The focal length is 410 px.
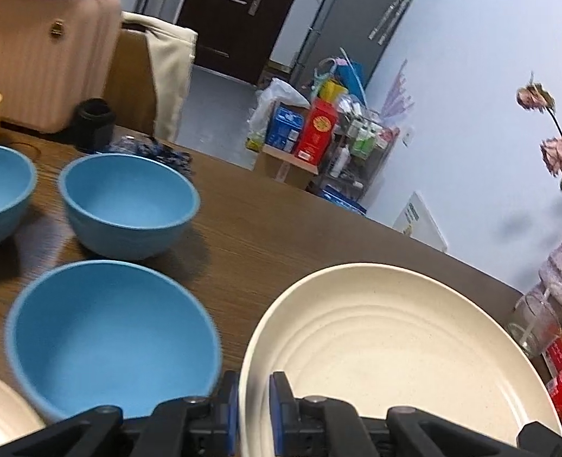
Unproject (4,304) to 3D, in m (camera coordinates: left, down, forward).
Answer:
(0.255, 0.062, 0.306)

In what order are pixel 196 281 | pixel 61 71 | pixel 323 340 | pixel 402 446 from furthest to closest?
pixel 61 71, pixel 196 281, pixel 323 340, pixel 402 446

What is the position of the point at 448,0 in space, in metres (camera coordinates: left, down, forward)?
(-0.980, -1.354, 1.949)

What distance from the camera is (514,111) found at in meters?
1.168

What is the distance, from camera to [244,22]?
4448mm

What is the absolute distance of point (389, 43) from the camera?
283.8cm

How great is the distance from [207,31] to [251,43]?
555 millimetres

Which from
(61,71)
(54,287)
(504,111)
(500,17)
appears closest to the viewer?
(54,287)

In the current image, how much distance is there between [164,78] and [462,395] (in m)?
0.780

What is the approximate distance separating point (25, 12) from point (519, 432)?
72.4 centimetres

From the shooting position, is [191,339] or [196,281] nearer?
[191,339]

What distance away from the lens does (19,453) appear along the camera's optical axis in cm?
6.0

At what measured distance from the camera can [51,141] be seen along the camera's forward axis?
0.567 m

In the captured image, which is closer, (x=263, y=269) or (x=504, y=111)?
(x=263, y=269)

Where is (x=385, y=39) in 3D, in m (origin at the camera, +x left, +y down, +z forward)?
(-0.825, -1.494, 2.862)

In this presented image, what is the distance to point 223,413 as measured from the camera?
3.82 inches

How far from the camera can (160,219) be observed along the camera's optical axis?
1.523 ft

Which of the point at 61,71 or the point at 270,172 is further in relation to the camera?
the point at 270,172

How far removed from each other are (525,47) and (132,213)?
4.727 ft

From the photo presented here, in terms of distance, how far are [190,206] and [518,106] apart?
1.214 metres

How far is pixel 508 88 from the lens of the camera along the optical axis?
1230 mm

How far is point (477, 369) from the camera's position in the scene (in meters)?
0.214

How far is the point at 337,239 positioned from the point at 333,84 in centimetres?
224.4
